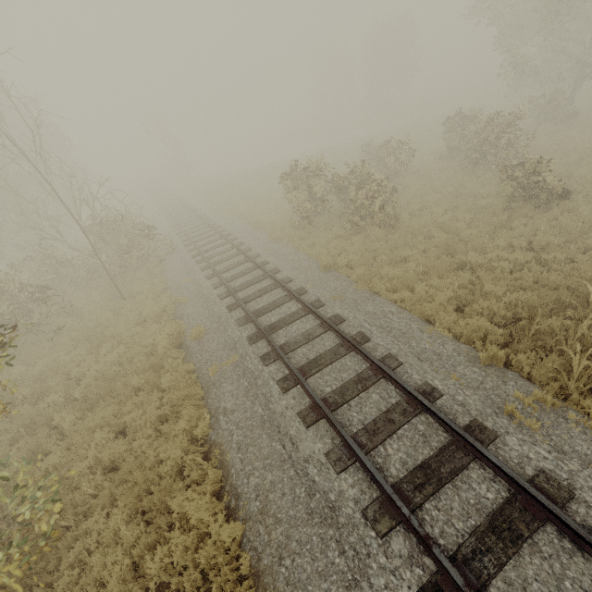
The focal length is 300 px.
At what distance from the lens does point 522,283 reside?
335 inches

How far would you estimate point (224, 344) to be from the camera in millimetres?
8789

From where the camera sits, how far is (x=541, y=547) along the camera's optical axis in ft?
12.2

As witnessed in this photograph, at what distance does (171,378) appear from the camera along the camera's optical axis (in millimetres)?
8070

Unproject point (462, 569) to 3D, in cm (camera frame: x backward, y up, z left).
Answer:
(-366, -338, -207)

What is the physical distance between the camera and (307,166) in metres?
13.4

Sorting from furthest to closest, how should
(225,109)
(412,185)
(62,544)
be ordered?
(225,109) → (412,185) → (62,544)

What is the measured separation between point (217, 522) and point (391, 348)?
16.1 ft

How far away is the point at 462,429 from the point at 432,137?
1083 inches

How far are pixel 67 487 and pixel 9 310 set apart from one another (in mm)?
8088

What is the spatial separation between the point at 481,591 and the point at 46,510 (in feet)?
20.2

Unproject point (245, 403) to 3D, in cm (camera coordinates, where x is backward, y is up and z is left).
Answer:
(-681, -248, 116)

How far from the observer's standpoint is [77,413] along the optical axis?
8.03m

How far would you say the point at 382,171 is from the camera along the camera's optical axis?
19.2 metres

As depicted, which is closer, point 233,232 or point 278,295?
point 278,295

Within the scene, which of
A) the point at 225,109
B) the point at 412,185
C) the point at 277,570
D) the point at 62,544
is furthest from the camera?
the point at 225,109

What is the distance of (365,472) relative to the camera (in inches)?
190

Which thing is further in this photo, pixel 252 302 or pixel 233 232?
pixel 233 232

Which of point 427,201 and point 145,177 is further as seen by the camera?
point 145,177
